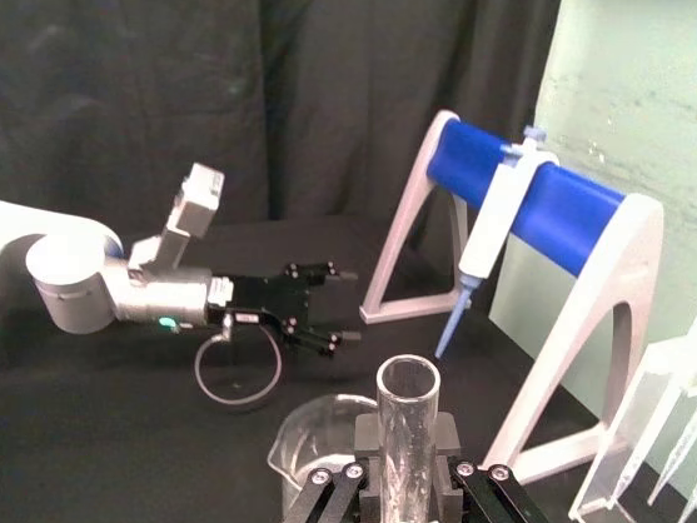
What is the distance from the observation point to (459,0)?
811 millimetres

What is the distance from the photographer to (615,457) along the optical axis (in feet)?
1.229

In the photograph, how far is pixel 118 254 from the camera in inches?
19.17

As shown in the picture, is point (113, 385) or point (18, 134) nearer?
point (113, 385)

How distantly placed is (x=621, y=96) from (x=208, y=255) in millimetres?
696

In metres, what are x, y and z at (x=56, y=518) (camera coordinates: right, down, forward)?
(-0.232, 0.205, 0.392)

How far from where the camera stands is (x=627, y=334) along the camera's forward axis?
15.62 inches

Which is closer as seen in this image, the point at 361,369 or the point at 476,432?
the point at 476,432

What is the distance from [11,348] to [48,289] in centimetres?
19.5

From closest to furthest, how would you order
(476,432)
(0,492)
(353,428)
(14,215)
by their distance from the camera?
(353,428) → (0,492) → (14,215) → (476,432)

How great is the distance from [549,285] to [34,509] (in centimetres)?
85.8

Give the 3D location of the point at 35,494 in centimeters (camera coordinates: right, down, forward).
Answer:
(-25.8, 19.3, 40.7)

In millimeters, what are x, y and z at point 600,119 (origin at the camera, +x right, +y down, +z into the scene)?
(412, -233, 794)

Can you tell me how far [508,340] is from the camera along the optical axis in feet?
2.117

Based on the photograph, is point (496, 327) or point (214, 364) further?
point (496, 327)

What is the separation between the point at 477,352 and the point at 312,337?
250mm

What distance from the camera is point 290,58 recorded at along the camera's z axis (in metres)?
0.802

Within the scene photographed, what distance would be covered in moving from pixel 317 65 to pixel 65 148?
0.408 meters

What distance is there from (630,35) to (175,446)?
2.707 feet

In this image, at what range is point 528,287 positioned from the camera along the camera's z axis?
100.0cm

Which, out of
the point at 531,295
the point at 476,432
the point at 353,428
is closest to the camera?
the point at 353,428

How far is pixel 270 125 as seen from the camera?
846mm

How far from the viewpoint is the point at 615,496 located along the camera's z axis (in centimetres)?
39.7
